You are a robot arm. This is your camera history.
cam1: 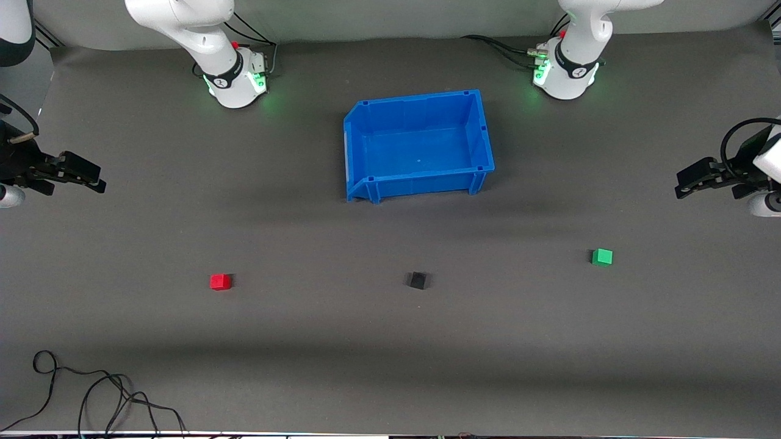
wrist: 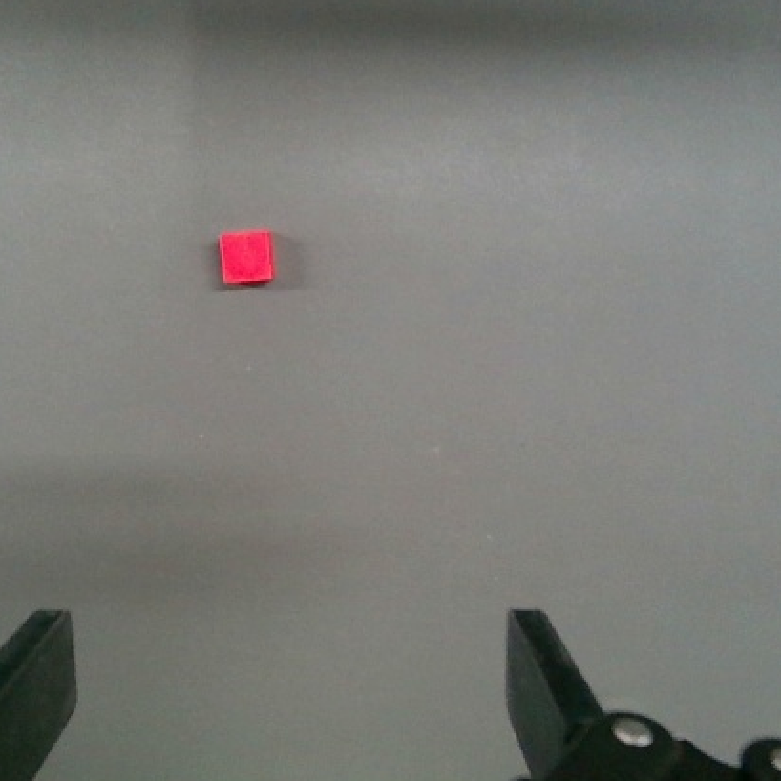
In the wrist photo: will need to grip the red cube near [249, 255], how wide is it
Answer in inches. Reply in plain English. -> About 1.7 inches across.
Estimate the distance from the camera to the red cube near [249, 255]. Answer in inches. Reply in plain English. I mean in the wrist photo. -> Close to 22.3 inches.
